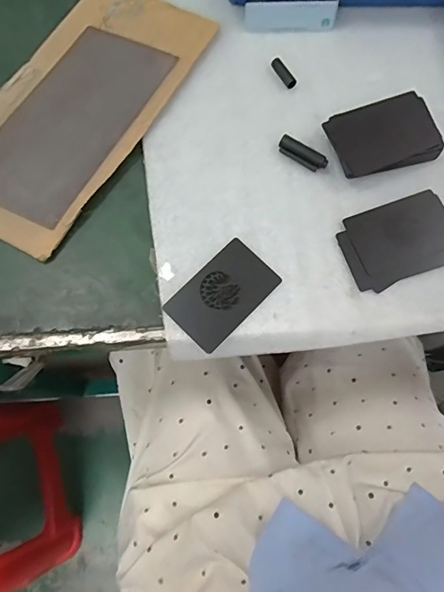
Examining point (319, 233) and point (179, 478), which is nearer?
point (319, 233)

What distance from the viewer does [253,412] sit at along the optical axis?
0.465 m

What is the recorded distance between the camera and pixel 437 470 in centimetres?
42.0

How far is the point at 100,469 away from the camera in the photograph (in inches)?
39.48

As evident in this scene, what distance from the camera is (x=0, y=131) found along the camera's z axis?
363 millimetres

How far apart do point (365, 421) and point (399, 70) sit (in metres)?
0.355

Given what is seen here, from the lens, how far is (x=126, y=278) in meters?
0.340

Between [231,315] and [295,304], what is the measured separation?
2.04 inches

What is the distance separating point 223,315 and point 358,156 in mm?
183

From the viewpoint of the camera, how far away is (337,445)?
18.26 inches

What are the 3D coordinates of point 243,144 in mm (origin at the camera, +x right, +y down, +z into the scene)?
(19, -135, 370)

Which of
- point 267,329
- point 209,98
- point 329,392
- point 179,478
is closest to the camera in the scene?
point 267,329

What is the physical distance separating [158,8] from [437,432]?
529 millimetres

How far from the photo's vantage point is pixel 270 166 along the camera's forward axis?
1.198 ft

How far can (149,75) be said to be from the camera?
383mm

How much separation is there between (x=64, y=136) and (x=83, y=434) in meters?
0.827

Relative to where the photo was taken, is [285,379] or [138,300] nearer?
[138,300]

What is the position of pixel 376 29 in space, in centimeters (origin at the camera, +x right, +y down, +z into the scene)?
(14.9, -25.7, 40.4)

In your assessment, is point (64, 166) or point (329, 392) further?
point (329, 392)

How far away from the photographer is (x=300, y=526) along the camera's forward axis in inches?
14.35

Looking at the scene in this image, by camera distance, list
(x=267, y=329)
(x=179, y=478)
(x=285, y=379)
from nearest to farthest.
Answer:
1. (x=267, y=329)
2. (x=179, y=478)
3. (x=285, y=379)

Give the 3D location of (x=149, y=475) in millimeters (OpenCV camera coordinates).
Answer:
(-80, 197, 458)

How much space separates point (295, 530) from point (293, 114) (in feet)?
1.214
